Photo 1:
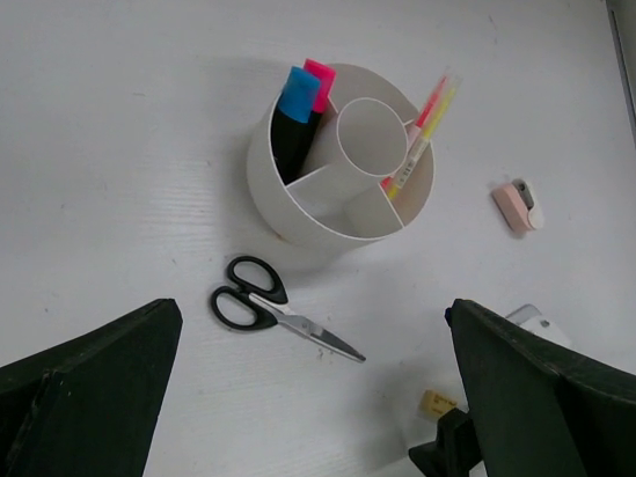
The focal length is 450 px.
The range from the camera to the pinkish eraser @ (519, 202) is 52.0 cm.
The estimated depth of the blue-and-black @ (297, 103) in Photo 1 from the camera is 34.1 cm.
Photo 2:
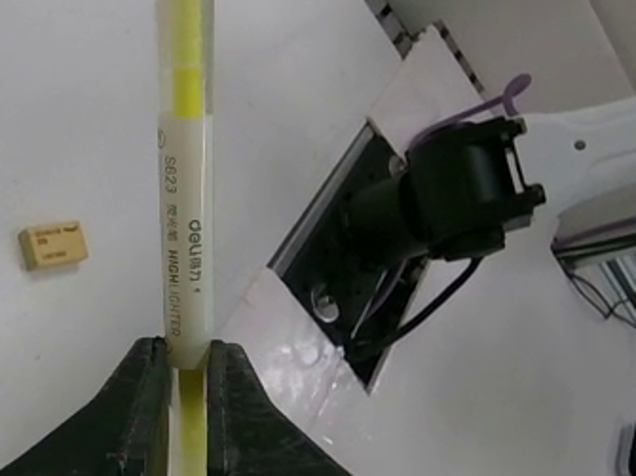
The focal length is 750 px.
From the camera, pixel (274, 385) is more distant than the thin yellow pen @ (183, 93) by 36.3 cm.
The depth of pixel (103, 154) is 44.0 cm.
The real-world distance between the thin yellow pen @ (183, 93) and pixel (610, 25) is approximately 72.5 cm.
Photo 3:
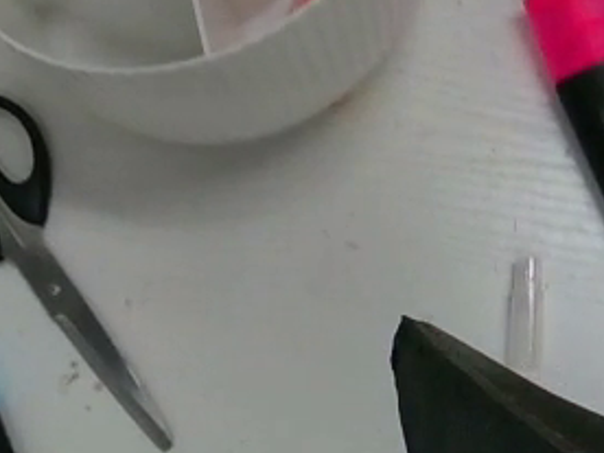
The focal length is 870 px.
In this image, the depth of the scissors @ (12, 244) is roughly 31.7 cm.
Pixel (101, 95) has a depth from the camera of 24.8 cm.
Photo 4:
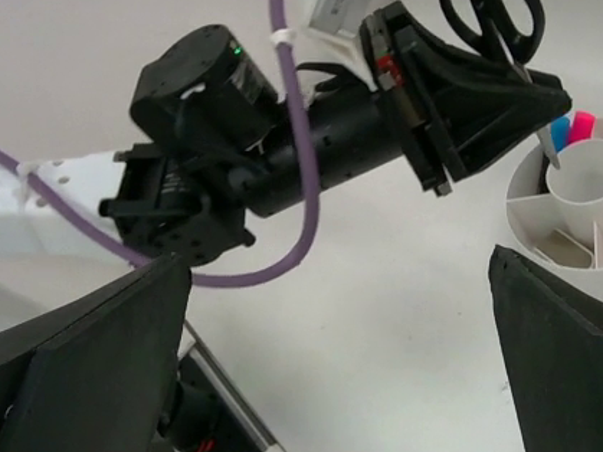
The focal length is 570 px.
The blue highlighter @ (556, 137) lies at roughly 46.3 cm from the camera.
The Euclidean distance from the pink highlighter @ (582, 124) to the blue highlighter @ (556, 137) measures 2.4 cm.
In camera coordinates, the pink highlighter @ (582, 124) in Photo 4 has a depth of 44.8 cm.
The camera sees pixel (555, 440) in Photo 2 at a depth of 75.2 cm.
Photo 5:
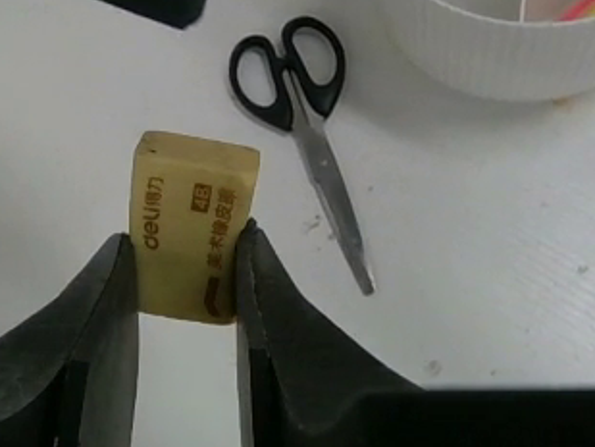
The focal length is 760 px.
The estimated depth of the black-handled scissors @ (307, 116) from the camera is 40.8 cm.
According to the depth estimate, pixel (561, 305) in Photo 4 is 9.7 cm from the camera.
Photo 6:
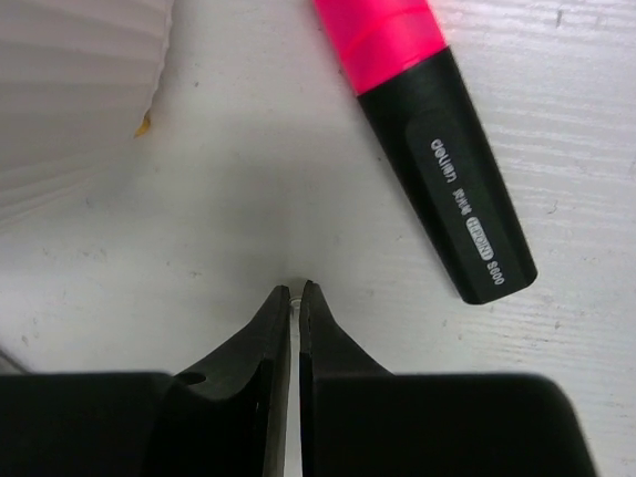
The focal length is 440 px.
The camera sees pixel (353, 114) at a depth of 13.2 cm.
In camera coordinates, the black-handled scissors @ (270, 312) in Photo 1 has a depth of 39.8 cm.
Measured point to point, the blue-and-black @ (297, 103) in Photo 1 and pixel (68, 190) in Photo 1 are 19.0 cm apart.
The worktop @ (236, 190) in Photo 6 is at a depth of 14.4 cm.
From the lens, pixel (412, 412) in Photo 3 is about 14.3 cm away.
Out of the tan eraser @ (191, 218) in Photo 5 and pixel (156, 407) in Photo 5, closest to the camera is the tan eraser @ (191, 218) in Photo 5.
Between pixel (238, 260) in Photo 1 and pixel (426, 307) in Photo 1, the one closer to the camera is pixel (238, 260) in Photo 1.
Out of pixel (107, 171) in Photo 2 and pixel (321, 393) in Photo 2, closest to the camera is pixel (107, 171) in Photo 2.
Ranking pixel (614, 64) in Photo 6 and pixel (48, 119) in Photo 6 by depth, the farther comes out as pixel (614, 64) in Photo 6.
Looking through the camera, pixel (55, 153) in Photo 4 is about 80.0 cm away.
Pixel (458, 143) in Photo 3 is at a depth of 30.2 cm.
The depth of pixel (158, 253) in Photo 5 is 13.8 cm.
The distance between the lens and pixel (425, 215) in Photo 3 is 29.9 cm.
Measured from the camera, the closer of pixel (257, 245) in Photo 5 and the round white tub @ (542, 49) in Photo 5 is pixel (257, 245) in Photo 5.
